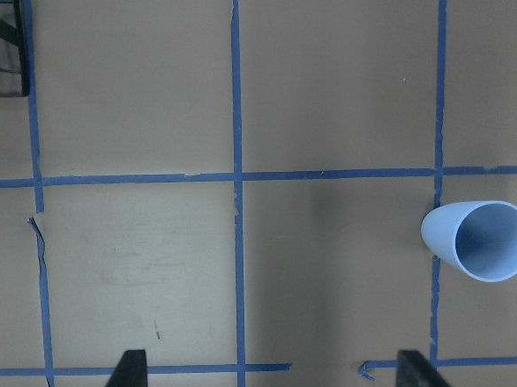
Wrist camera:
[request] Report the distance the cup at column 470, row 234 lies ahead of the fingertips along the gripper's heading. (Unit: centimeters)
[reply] 32.6
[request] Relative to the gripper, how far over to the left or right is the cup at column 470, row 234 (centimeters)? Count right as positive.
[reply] +26.6
